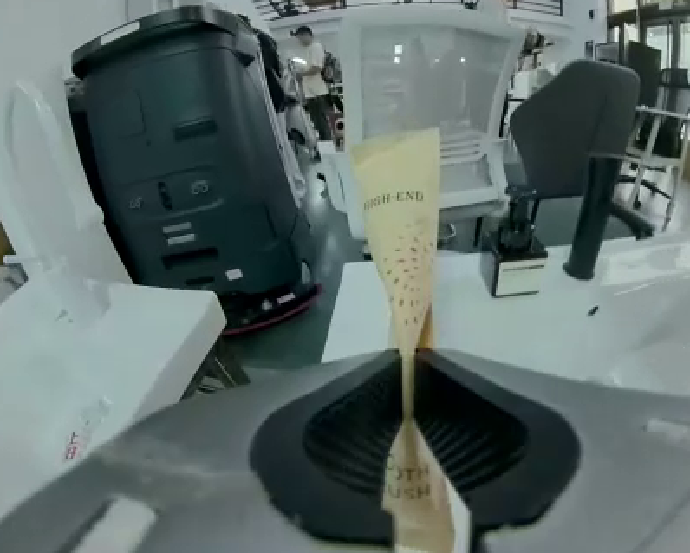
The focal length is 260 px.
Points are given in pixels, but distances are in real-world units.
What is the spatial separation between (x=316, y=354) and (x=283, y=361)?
109mm

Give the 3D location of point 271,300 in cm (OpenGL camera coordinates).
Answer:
(-25.8, -8.9, -94.5)

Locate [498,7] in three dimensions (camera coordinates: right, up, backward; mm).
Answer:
(837, 1538, -829)

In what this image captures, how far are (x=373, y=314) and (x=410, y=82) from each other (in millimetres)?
498

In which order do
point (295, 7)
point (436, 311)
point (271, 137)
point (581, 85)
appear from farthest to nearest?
point (295, 7) > point (271, 137) > point (581, 85) > point (436, 311)

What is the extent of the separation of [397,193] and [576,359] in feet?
0.877

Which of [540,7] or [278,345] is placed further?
[540,7]

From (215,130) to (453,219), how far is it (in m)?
0.697

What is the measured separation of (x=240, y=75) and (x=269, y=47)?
132.5 centimetres

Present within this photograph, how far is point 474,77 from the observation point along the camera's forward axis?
1.454 ft

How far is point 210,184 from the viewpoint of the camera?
69.5 cm

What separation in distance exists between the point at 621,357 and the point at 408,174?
1.006ft

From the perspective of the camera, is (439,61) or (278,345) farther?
(278,345)

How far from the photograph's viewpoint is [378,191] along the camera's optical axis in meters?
0.119

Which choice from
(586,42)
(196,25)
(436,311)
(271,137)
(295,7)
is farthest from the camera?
(295,7)

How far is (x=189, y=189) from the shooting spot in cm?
69.3

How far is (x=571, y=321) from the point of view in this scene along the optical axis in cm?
24.3

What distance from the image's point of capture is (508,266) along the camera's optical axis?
26.4cm

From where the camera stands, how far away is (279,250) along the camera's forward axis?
88.3 cm

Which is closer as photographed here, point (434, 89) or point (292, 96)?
point (434, 89)

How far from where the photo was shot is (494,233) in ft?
0.936

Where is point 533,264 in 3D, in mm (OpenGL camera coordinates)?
(216, 5, -257)

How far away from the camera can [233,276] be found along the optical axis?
862 mm
